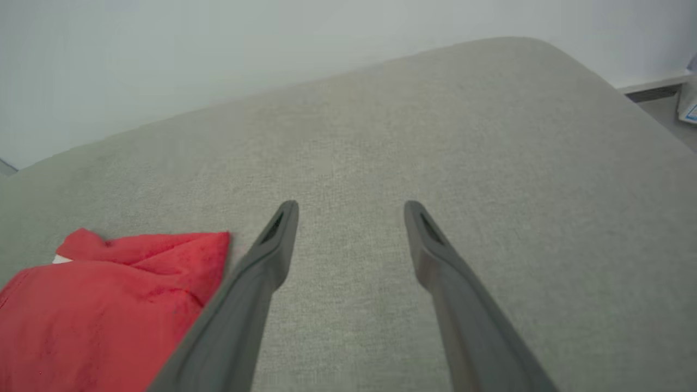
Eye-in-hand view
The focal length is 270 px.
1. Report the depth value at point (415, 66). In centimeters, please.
Approximately 37.2 cm
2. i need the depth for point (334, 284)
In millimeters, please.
Approximately 197 mm
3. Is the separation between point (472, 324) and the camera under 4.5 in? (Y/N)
Y
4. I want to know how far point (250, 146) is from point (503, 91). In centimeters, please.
Approximately 29.8 cm
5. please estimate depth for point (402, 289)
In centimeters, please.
Approximately 18.6 cm
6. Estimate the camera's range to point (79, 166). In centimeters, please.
Approximately 42.3 cm
